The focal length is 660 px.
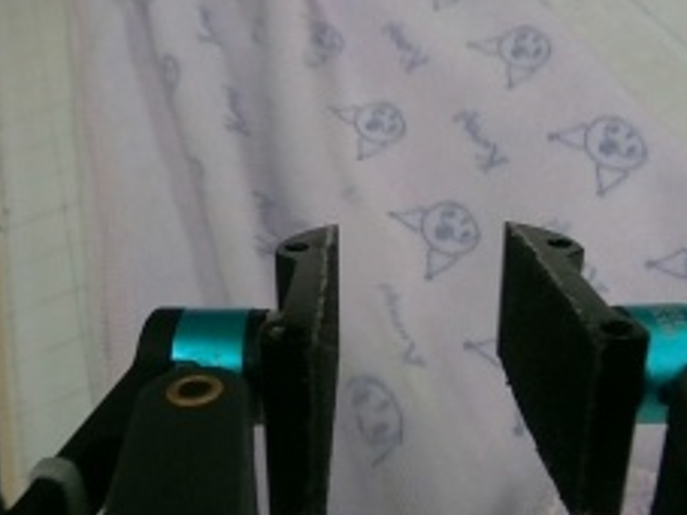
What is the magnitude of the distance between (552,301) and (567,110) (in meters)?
0.17

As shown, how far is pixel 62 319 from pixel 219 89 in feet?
0.36

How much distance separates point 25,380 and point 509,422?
151mm

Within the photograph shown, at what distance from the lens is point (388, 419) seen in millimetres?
187

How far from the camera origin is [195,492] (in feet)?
0.18

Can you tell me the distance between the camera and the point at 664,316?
3.14 inches

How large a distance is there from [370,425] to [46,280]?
0.13 m

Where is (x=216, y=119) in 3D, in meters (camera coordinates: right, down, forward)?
(-0.050, -0.054, 0.258)

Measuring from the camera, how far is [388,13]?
279mm

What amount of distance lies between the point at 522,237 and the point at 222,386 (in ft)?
0.17

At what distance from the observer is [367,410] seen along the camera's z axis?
0.19 metres

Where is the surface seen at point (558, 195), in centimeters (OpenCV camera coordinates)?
(7.1, -2.0, 21.5)

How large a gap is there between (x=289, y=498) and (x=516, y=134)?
18.1cm

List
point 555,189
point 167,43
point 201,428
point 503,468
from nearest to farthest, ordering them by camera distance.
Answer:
1. point 201,428
2. point 503,468
3. point 555,189
4. point 167,43

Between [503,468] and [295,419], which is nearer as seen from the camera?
[295,419]

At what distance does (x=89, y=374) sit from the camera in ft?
0.69

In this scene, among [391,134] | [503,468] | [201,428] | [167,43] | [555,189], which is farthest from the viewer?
[167,43]

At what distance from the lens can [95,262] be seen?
23.3 cm

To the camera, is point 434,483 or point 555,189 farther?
point 555,189

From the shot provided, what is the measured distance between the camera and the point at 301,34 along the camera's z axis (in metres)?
0.27

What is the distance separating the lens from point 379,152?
239 millimetres

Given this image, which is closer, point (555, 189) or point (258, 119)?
point (555, 189)

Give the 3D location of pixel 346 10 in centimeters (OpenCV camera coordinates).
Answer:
(0.1, -10.7, 28.4)
